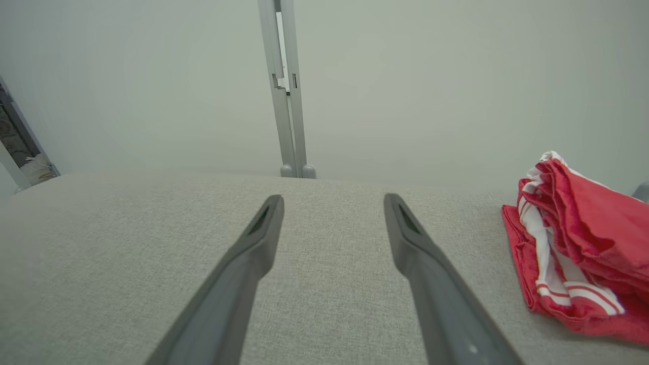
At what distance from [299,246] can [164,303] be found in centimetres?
14.0

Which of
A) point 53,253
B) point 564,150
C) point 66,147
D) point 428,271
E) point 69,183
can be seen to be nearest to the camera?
point 428,271

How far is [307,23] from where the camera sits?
57.8 centimetres

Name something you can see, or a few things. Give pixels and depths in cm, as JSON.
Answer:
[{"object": "garment", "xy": [583, 249], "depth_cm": 18.6}]

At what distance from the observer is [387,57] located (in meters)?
0.582

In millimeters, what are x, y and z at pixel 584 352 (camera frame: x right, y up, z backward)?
(198, -129, -180)

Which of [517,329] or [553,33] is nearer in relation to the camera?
[517,329]

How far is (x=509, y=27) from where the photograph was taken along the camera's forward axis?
0.512 metres

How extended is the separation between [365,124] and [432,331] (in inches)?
25.37

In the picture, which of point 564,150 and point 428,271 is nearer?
point 428,271

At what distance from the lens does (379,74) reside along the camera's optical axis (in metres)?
0.605

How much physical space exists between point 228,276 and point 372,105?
0.634 m

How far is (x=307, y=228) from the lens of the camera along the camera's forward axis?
1.031 feet

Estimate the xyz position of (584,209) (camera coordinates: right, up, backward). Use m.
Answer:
(0.225, -0.022, -0.210)

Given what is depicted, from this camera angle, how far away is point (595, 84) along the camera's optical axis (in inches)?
20.99

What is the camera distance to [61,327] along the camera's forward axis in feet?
0.699

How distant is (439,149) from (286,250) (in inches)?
21.52

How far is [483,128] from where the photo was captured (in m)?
0.624
